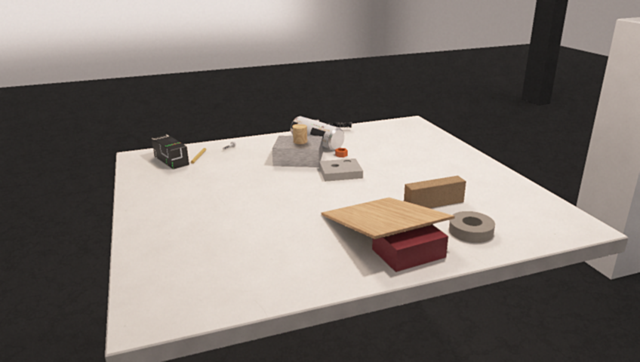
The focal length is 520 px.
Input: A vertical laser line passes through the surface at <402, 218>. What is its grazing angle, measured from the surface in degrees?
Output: 75 deg
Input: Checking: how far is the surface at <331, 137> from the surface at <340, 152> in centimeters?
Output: 4.2 cm
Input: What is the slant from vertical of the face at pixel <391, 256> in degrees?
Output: 0 deg
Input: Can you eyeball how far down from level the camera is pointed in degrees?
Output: 25 deg
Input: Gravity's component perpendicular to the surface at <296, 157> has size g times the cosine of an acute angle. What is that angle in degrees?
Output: 90 deg
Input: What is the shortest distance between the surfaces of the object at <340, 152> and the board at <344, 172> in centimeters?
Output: 4.8 cm
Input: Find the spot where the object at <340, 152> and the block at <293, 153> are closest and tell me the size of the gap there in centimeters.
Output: 2.8 cm
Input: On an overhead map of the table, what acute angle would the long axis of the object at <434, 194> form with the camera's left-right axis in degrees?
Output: 19 deg
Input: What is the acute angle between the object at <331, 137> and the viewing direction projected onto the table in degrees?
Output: 45 deg
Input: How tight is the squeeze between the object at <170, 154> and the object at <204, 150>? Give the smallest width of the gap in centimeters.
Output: 0.5 cm
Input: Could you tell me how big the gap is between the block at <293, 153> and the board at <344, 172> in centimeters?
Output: 0.5 cm
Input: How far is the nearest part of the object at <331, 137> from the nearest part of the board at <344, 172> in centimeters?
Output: 8.0 cm
